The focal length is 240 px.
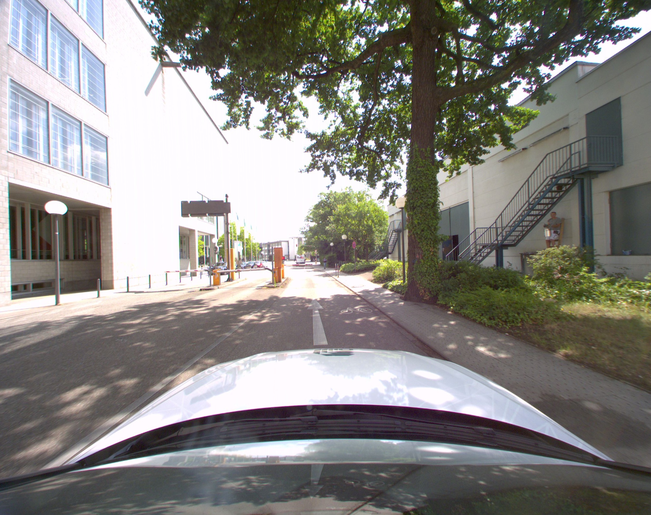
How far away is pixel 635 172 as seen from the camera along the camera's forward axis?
7861 millimetres

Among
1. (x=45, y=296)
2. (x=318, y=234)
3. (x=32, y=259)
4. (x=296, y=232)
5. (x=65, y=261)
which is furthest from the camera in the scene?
(x=296, y=232)

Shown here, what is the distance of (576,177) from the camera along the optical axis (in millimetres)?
8643

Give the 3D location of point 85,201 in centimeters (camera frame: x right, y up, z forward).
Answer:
(-1290, 285, 1286)

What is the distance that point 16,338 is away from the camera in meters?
5.00

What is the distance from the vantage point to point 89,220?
19394 mm

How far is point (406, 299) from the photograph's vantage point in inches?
301

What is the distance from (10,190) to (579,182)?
845 inches

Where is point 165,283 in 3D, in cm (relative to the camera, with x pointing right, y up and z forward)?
(-1200, -194, 1773)

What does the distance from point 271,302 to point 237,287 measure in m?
5.65

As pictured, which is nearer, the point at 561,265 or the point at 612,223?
the point at 561,265

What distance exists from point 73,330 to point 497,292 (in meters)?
9.77

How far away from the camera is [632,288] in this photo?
224 inches

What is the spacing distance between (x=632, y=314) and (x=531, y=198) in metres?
7.24

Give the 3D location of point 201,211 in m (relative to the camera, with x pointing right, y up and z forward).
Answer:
(-8.50, 2.88, 16.06)

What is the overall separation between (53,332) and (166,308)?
2471 millimetres

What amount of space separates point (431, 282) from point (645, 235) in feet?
23.7

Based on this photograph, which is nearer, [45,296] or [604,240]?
[604,240]

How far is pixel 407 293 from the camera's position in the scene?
7710 millimetres

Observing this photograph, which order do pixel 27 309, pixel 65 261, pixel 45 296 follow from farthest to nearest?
pixel 65 261, pixel 45 296, pixel 27 309

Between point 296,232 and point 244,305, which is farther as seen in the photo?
point 296,232

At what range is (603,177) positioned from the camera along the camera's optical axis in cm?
872

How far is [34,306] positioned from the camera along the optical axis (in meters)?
8.85
